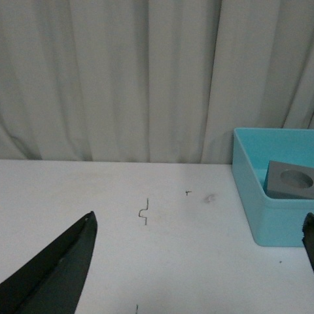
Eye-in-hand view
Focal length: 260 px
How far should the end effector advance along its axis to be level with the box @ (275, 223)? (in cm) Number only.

20.4

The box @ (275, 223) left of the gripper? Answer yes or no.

no

